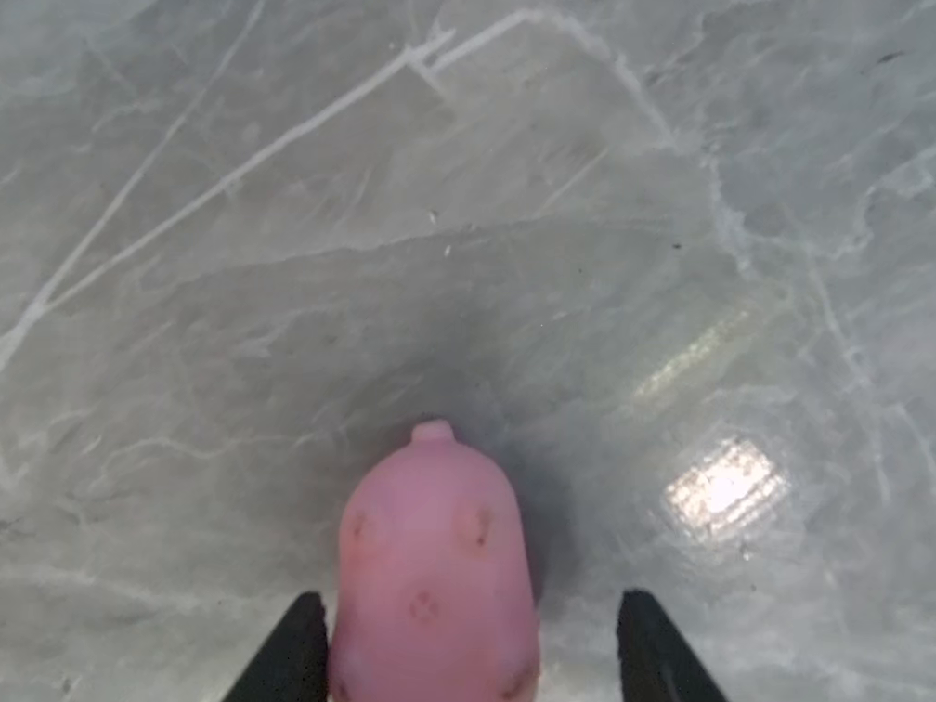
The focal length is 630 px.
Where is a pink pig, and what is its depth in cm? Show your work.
Pixel: (436, 619)
Endpoints: (336, 624), (538, 624)
Apparent span = 538 - 336 = 202 px
Physical span ≈ 2.9 cm
Depth = focal length × physical span / apparent span = 630 × 2.9 / 202 = 9.0 cm
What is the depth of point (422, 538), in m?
0.090
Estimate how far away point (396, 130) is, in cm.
11.3
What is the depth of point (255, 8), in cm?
11.2
